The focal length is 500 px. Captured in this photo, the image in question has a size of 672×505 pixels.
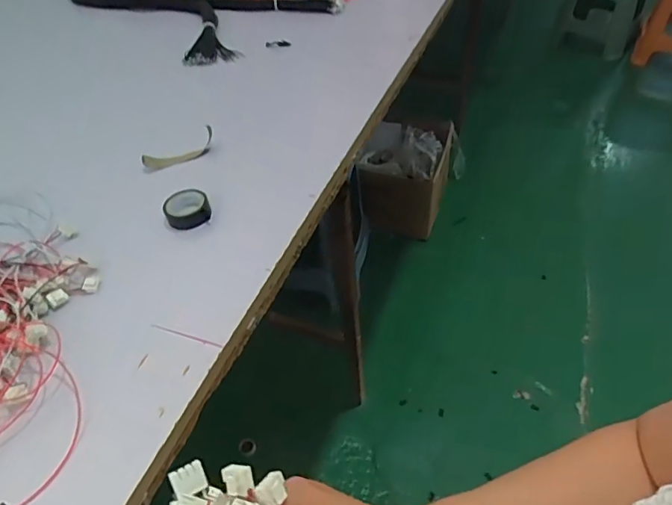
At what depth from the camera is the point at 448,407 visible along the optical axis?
49.14 inches

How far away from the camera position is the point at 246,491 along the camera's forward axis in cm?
26.6

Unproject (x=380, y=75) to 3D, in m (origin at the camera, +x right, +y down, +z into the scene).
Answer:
(0.095, -0.378, 1.072)

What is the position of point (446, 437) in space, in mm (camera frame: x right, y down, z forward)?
(266, 443, 1202)

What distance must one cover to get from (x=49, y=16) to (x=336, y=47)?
73.4cm

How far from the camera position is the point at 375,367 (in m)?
1.279

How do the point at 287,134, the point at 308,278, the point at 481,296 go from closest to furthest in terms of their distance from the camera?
the point at 287,134, the point at 308,278, the point at 481,296

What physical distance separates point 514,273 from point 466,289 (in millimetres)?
233

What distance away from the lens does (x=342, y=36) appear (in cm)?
105.5

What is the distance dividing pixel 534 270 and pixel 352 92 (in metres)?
1.289

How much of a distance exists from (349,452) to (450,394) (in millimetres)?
291

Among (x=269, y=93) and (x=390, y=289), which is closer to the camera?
(x=269, y=93)

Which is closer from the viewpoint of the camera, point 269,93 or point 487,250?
point 269,93

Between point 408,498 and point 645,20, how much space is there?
2.423 meters

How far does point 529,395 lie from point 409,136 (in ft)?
3.177

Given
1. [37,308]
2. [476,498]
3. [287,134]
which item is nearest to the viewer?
[476,498]

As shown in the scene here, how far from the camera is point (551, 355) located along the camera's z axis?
2157mm

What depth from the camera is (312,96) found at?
1.099 metres

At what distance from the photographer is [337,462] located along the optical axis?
119.4cm

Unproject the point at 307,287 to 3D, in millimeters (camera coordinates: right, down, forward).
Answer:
(-82, 101, 1424)

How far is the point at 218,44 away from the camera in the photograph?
101.2 cm

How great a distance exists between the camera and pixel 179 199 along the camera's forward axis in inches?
23.48

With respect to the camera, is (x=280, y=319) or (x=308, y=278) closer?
(x=280, y=319)
